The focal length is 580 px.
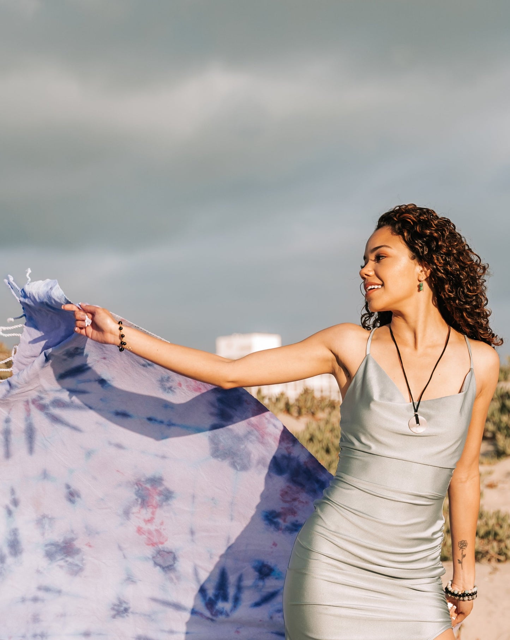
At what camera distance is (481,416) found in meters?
2.65

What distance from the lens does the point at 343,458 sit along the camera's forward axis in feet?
8.33

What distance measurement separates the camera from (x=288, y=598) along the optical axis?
2445mm

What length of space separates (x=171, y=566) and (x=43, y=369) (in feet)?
4.50

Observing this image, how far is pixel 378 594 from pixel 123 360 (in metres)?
1.84

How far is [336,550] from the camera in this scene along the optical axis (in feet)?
7.79

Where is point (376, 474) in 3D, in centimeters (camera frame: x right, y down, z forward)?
(50, 64, 238)

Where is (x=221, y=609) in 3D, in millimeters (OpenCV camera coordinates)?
(-193, 1683, 3367)

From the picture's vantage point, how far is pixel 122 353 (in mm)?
3348

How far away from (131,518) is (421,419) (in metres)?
1.90

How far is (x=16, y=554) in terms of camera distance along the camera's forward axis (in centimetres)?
344

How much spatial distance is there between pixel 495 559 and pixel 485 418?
4191 millimetres

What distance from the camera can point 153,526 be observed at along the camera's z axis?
11.2 ft

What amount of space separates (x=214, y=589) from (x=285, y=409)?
24.8ft

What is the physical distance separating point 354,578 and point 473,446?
83 cm

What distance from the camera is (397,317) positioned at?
2.74 metres

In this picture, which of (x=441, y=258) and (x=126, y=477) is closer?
(x=441, y=258)

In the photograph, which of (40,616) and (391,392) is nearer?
(391,392)

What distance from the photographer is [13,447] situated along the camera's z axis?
3.44 m

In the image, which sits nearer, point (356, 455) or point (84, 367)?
point (356, 455)

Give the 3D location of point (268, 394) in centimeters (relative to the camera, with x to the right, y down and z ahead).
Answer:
(27, 151, 1173)
